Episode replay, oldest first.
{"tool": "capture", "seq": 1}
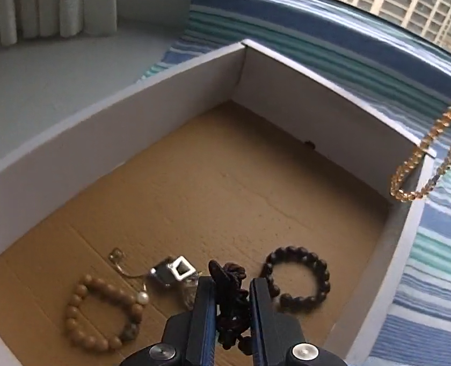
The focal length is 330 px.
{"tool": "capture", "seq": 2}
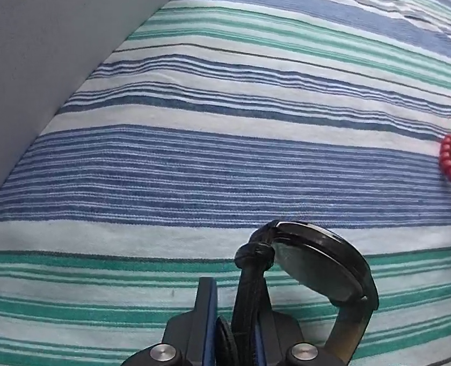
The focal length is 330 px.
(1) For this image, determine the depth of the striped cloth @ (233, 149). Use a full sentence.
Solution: The camera sees the striped cloth @ (233, 149) at a depth of 6.6 inches.
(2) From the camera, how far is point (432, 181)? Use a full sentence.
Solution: The camera depth at point (432, 181) is 7.1 inches.
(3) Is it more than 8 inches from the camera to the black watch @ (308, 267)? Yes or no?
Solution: no
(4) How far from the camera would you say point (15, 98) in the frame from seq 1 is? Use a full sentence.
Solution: Point (15, 98) in the frame from seq 1 appears at a camera distance of 17.1 inches.
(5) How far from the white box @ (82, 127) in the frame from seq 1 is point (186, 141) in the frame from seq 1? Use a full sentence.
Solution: The distance from point (186, 141) in the frame from seq 1 to the white box @ (82, 127) in the frame from seq 1 is 6.3 inches.
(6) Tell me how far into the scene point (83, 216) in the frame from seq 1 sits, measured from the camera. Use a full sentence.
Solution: Measured from the camera, point (83, 216) in the frame from seq 1 is 12.6 inches away.
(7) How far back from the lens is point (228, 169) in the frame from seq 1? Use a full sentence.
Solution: Along the camera's viewing axis, point (228, 169) in the frame from seq 1 is 15.9 inches out.
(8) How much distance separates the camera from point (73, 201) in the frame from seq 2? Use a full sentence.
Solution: The z-distance from the camera to point (73, 201) in the frame from seq 2 is 5.4 inches.
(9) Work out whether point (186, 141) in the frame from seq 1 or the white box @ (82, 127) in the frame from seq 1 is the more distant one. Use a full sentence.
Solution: As for point (186, 141) in the frame from seq 1 and the white box @ (82, 127) in the frame from seq 1, the farther away is point (186, 141) in the frame from seq 1.
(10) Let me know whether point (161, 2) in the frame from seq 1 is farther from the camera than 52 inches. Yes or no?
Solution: no
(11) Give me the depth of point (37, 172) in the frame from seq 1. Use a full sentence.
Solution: The depth of point (37, 172) in the frame from seq 1 is 10.4 inches.
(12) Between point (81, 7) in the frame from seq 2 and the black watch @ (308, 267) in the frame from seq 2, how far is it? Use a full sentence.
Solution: Going straight from the black watch @ (308, 267) in the frame from seq 2 to point (81, 7) in the frame from seq 2 covers 6.5 inches.
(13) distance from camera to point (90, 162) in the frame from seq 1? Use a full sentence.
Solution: The distance between the camera and point (90, 162) in the frame from seq 1 comes out to 12.8 inches.
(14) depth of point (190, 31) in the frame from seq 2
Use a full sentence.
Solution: The distance from the camera to point (190, 31) in the frame from seq 2 is 8.6 inches.
